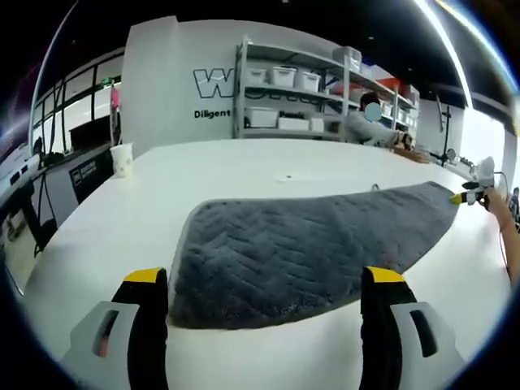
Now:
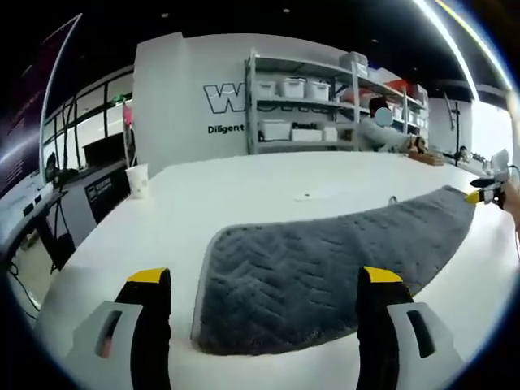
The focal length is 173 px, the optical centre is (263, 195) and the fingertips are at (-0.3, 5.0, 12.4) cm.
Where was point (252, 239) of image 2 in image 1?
[231, 213]
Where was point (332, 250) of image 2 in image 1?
[312, 228]
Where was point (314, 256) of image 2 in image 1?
[293, 231]
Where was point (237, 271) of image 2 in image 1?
[214, 242]
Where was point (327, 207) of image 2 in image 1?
[309, 189]
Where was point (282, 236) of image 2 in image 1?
[262, 212]
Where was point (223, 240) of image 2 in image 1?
[202, 213]
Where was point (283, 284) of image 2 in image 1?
[260, 257]
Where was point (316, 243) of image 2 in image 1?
[297, 221]
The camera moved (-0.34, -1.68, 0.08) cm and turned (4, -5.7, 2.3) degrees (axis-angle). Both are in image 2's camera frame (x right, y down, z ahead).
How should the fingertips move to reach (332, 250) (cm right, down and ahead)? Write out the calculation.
Same point in image 1: (312, 228)
Lens distortion: too large to triangulate
Depth ~ 18.3 cm
Right of the camera ~ 8.1 cm
Down from the camera ~ 6.4 cm
From the fingertips = (right, down, depth) - fingertips = (8.1, 6.4, 18.3) - (-0.3, 5.0, 12.4) = (8.4, 1.4, 5.9) cm
Would closing now pinch that exact spot? no
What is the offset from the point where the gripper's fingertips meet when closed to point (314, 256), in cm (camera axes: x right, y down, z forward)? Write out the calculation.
Same point in image 1: (293, 231)
Lens distortion: too large to triangulate
Depth ~ 17.7 cm
Right of the camera ~ 5.6 cm
Down from the camera ~ 6.7 cm
From the fingertips = (right, down, depth) - fingertips = (5.6, 6.7, 17.7) - (-0.3, 5.0, 12.4) = (5.9, 1.7, 5.3) cm
Would closing now pinch that exact spot? no
